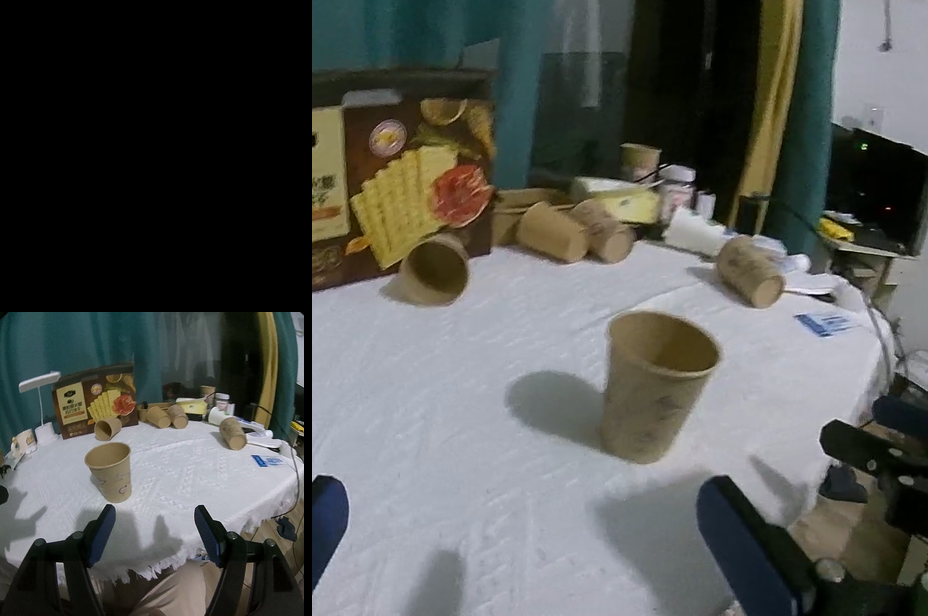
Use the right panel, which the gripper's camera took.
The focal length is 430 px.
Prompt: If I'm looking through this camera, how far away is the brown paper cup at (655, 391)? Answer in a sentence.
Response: The camera sees the brown paper cup at (655, 391) at a depth of 24.7 cm.

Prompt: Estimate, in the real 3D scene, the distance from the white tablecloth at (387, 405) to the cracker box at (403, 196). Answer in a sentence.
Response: The segment joining the white tablecloth at (387, 405) and the cracker box at (403, 196) has a length of 28.4 cm.

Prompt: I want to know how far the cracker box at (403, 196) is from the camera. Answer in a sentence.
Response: From where the picture was taken, the cracker box at (403, 196) is about 45.1 cm away.

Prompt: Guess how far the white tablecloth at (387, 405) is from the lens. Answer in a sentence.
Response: Looking through the camera, the white tablecloth at (387, 405) is about 27.9 cm away.

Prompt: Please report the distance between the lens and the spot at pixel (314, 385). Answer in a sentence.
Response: The spot at pixel (314, 385) has a depth from the camera of 27.5 cm.

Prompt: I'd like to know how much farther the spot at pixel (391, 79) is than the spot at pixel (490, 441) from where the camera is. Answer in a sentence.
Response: The range offset of the spot at pixel (391, 79) beyond the spot at pixel (490, 441) is 10.7 cm.

